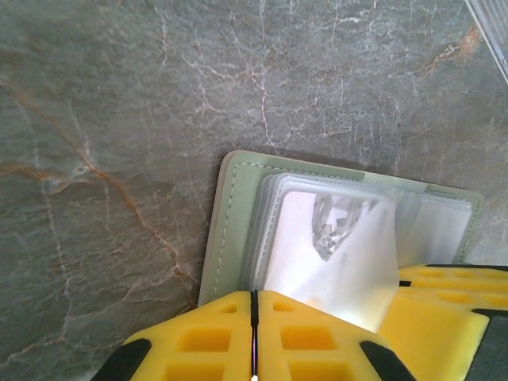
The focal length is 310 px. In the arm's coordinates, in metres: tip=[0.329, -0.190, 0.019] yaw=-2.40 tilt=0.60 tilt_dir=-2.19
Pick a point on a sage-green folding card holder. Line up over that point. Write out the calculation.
Sage-green folding card holder: pixel (244, 168)
Spot straight below the gripper: (237, 290)
Error right in the picture ≈ 0.002 m
Error up in the picture ≈ 0.041 m
Picture right, in the arm's axes = (cos(yaw), sin(yaw)) = (cos(-2.40), sin(-2.40)) = (-0.737, -0.675)
Picture up, in the arm's axes = (-sin(yaw), cos(yaw)) = (0.675, -0.737)
Move = error right × picture right + error up × picture up = 0.002 × (-0.737, -0.675) + 0.041 × (0.675, -0.737) = (0.026, -0.032) m
Target = tip + move = (0.329, -0.190) + (0.026, -0.032) = (0.355, -0.222) m
Length of the move = √(0.026² + (-0.032)²) = 0.041 m
Lined up already (within 0.02 m)? 0.041 ≥ 0.02, so no
